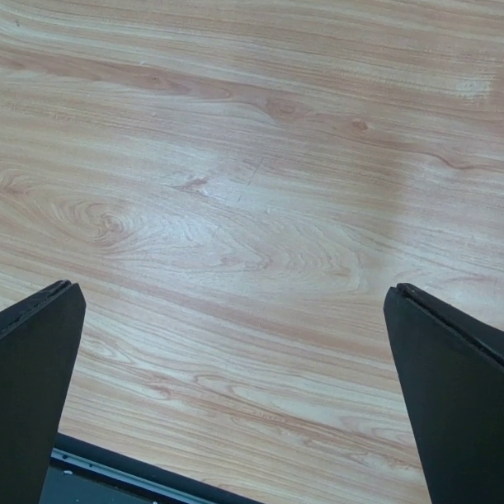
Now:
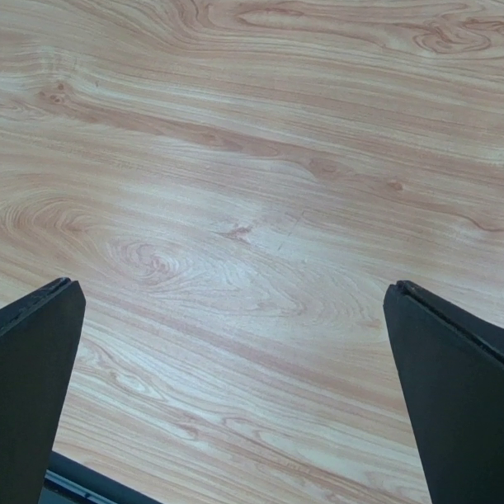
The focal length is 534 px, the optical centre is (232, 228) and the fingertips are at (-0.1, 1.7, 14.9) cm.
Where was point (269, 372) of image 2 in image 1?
[238, 328]
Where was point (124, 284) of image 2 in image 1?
[76, 247]
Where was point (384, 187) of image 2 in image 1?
[348, 127]
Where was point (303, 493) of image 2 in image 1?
[280, 441]
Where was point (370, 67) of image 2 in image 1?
out of view
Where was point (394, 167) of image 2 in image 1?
[358, 104]
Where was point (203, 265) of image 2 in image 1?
[159, 222]
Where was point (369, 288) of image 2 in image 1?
[337, 236]
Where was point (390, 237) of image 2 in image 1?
[356, 181]
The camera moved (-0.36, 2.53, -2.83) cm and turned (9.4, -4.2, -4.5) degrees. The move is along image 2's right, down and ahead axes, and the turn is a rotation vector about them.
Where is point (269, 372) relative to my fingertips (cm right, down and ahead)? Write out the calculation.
Match in image 1: (238, 328)
Lens distortion: small
Corrected for the turn = (238, 328) rotated by (-9.4, 4.2, 4.5) degrees = (267, 425)
Disparity in y = 425 - 372 = 53 px
Pixels from centre = 425 - 228 = 197 px
Depth = (focal length × move down - pixels from centre × move ahead) / disparity = (534 × 2.53 - 197 × (-2.83)) / 53 = (1351.02 - (-557.51)) / 53 = 1908.53 / 53 = 36.0 cm
Right of the camera = (x - centre x) × depth / focal length = (269 - 232) × 36.0 / 534 = 2.5 cm
Down from the camera = (y - centre y) × depth / focal length = (372 - 228) × 36.0 / 534 = 9.7 cm
Offset = (right, down, depth) - fingertips = (2.5, 9.7, 36.0) - (-0.1, 1.7, 14.9) = (2.6, 8.0, 21.1) cm
Between the fingers? no
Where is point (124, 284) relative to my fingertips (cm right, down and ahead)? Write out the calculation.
Match in image 1: (76, 247)
Lens distortion: small
Corrected for the turn = (76, 247) rotated by (-9.4, 4.2, 4.5) degrees = (111, 324)
Disparity in y = 324 - 284 = 40 px
Pixels from centre = 324 - 228 = 96 px
Depth = (focal length × move down - pixels from centre × move ahead) / disparity = (534 × 2.53 - 96 × (-2.83)) / 40 = (1351.02 - (-271.68)) / 40 = 1622.7 / 40 = 40.6 cm
Right of the camera = (x - centre x) × depth / focal length = (124 - 232) × 40.6 / 534 = -8.2 cm
Down from the camera = (y - centre y) × depth / focal length = (284 - 228) × 40.6 / 534 = 4.3 cm
Offset = (right, down, depth) - fingertips = (-8.2, 4.3, 40.6) - (-0.1, 1.7, 14.9) = (-8.1, 2.6, 25.7) cm
Between the fingers? no
